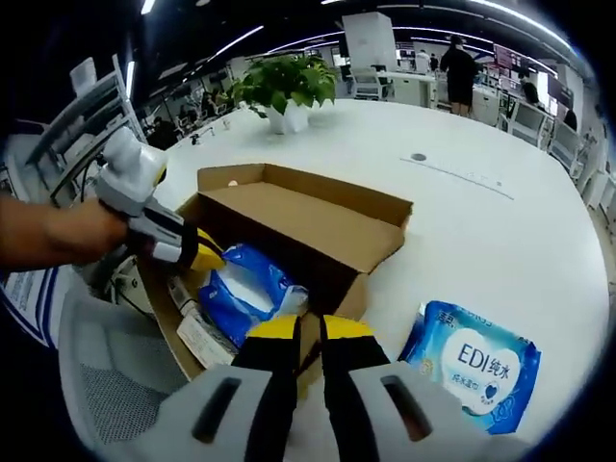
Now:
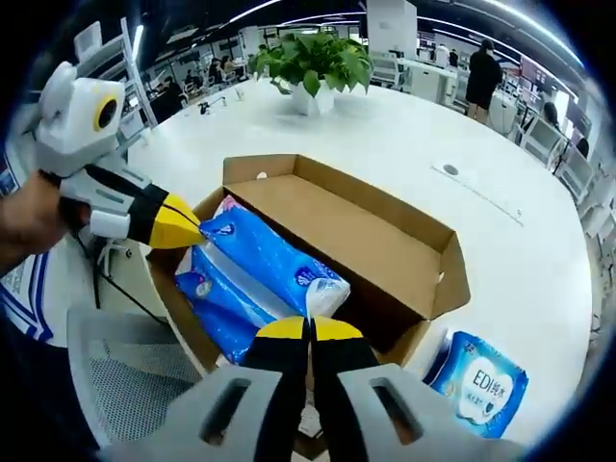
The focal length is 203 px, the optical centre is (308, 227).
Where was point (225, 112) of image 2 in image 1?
[213, 140]
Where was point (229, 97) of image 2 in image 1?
[216, 127]
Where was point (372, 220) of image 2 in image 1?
[330, 208]
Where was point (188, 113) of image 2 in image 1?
[181, 144]
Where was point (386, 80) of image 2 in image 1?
[371, 95]
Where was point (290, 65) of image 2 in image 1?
[259, 89]
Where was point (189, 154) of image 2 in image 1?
[181, 180]
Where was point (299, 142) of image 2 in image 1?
[275, 157]
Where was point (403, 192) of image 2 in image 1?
[368, 183]
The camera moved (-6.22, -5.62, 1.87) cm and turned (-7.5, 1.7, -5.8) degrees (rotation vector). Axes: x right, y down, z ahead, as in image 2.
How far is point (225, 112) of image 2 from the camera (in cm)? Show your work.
In image 1: (213, 140)
Lens distortion: too large to triangulate
Depth by eye ≈ 78.9 cm
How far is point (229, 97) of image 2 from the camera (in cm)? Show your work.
In image 1: (216, 127)
Lens distortion: too large to triangulate
Depth by eye ≈ 100.4 cm
